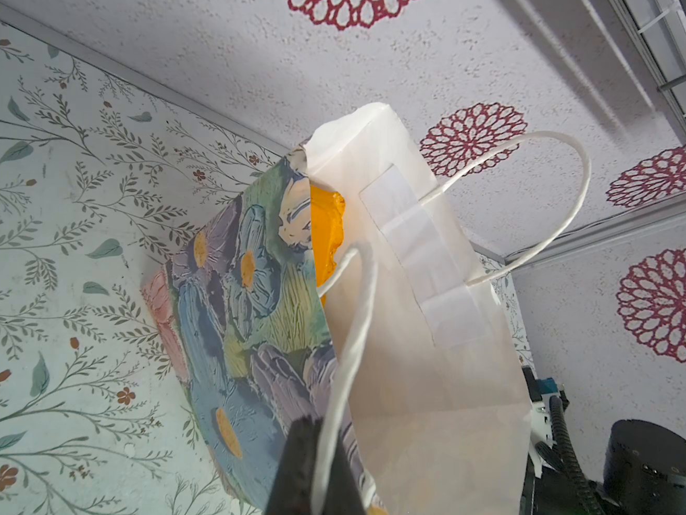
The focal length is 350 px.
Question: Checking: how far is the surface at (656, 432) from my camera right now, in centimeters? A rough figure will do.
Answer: Around 33 cm.

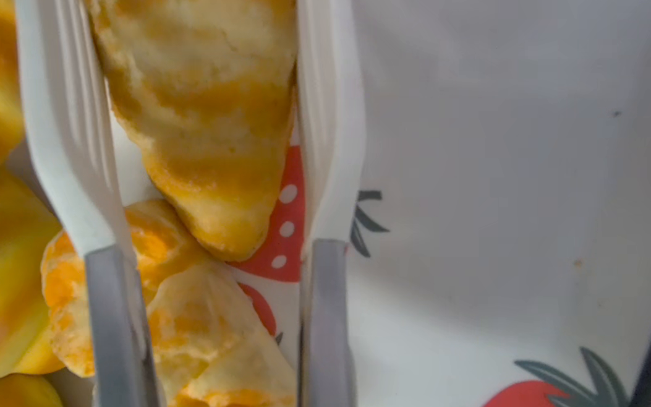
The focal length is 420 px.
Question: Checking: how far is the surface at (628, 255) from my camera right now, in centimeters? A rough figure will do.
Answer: Around 14 cm.

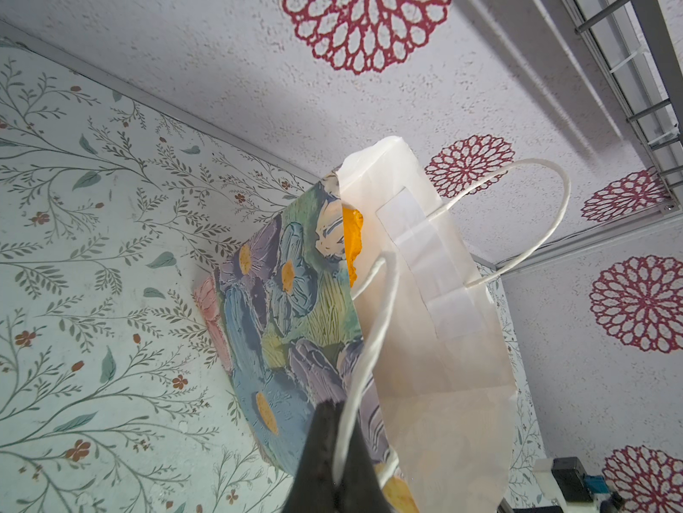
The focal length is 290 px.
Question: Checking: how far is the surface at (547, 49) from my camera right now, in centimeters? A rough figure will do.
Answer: Around 40 cm.

